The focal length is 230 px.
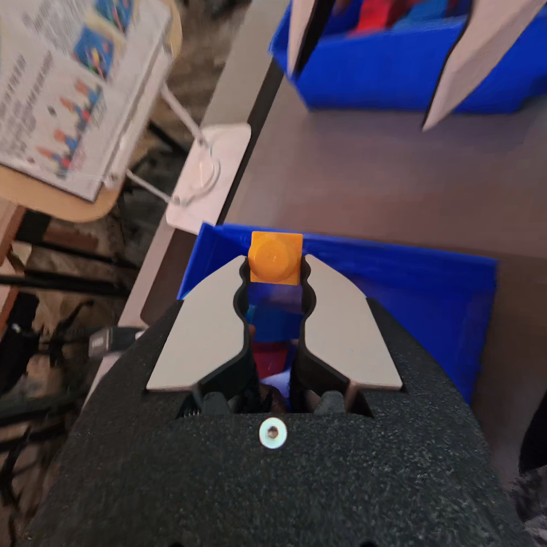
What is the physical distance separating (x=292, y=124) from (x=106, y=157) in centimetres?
28.5

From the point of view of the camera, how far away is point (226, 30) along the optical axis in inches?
75.16

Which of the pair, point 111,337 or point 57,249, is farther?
point 57,249

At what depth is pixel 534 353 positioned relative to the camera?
0.194 meters

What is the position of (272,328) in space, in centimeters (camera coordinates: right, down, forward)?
(-0.1, 5.8, 23.9)

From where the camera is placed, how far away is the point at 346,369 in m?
0.067

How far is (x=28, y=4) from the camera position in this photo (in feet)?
0.791

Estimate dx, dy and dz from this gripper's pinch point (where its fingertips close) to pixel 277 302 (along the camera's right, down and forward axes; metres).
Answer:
(0.005, 0.050, 0.184)

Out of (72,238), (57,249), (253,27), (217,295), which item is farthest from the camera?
(72,238)

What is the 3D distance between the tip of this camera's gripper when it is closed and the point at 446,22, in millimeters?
248

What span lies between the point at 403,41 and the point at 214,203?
335 mm

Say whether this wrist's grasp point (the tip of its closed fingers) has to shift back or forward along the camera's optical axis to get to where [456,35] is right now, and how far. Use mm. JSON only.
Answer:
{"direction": "forward", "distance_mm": 48}

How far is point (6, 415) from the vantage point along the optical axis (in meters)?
1.555

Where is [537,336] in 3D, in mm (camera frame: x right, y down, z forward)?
(224, 53, 195)

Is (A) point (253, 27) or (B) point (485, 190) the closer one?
(B) point (485, 190)

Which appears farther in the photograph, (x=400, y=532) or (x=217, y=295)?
(x=217, y=295)

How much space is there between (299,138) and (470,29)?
1.037 feet

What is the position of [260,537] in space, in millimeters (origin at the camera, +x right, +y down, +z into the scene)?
(-2, 43, 37)

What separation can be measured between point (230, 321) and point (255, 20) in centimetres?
71.6

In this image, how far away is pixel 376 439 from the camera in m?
0.048

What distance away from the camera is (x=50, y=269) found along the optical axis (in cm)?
277.0

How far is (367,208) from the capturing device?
29.3cm

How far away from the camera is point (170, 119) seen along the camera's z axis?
81.81 inches

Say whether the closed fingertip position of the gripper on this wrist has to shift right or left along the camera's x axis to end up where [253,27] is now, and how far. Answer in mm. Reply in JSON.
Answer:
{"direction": "left", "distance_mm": 44}

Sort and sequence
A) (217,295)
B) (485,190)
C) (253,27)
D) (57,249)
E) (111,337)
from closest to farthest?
1. (217,295)
2. (485,190)
3. (111,337)
4. (253,27)
5. (57,249)

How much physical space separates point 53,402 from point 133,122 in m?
2.526

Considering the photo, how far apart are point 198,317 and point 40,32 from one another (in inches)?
15.60
